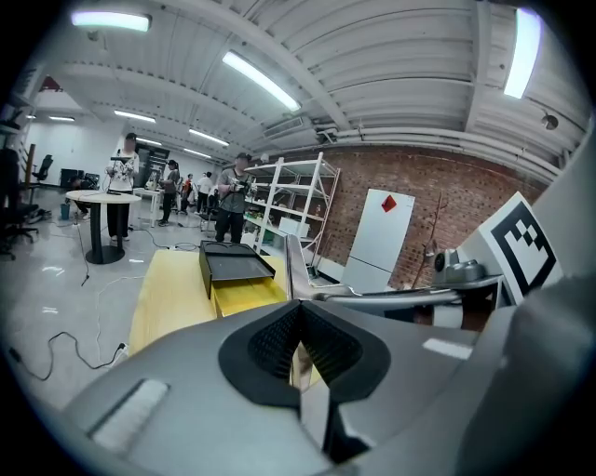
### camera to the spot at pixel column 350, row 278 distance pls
3.46 m

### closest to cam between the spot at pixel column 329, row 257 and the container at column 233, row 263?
the container at column 233, row 263

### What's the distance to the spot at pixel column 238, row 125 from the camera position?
6.24 m

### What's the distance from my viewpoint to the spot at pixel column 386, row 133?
3.68 m

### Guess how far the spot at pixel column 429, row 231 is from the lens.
3.33 m

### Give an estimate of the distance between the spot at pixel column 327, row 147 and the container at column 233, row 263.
6.32 m

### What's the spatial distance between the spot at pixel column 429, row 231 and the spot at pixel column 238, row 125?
9.84 m

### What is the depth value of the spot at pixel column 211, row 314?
0.58 m

